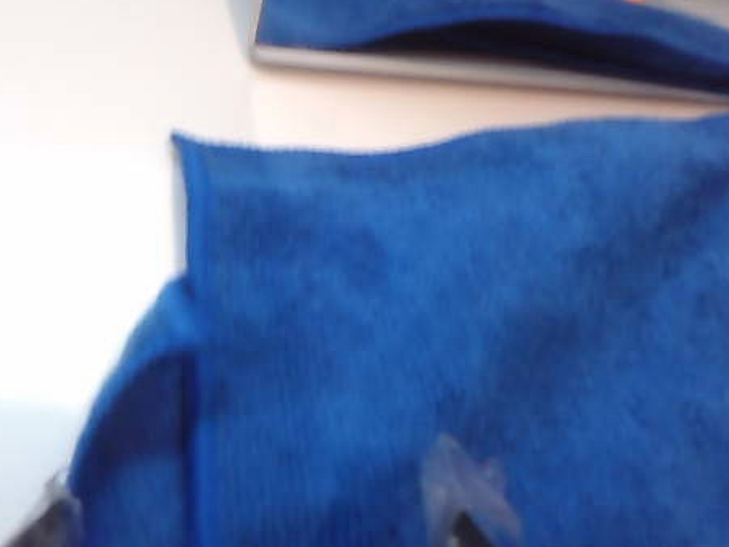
Which of pixel [454, 8] and pixel [232, 197] is the camera farther from?
Answer:
Pixel [454, 8].
Need depth of pixel [433, 330] from the camera.
Answer:
0.156 m.
Measure the straight-line distance from pixel [232, 197] to pixel [221, 391].
Answer:
0.046 m.
Report the depth value at pixel [0, 47].
Answer:
0.169 m.
Does the gap between the lens and pixel [535, 515] exceed 0.08 m?
Answer:
Yes.
What is the distance between the camera and pixel [578, 489]?
Answer:
0.160 m.
If I'm looking through this camera, how far away is pixel [221, 391]?
Answer:
0.142 m.
